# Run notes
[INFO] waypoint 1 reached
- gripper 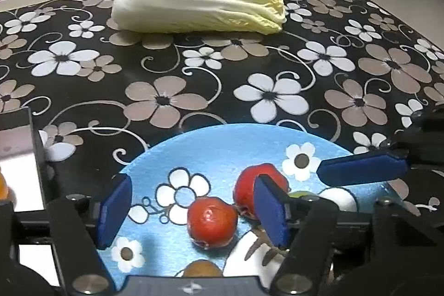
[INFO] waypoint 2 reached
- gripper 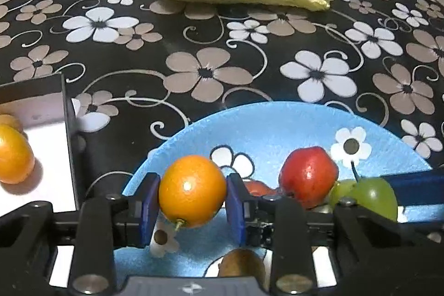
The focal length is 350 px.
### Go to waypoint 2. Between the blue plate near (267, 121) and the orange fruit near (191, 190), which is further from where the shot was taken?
It would be the blue plate.

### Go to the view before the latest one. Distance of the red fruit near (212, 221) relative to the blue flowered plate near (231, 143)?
approx 68 millimeters

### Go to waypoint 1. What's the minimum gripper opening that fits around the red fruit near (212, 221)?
That'd be about 29 millimeters.

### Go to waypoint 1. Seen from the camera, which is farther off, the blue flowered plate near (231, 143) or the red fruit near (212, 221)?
Farther: the blue flowered plate

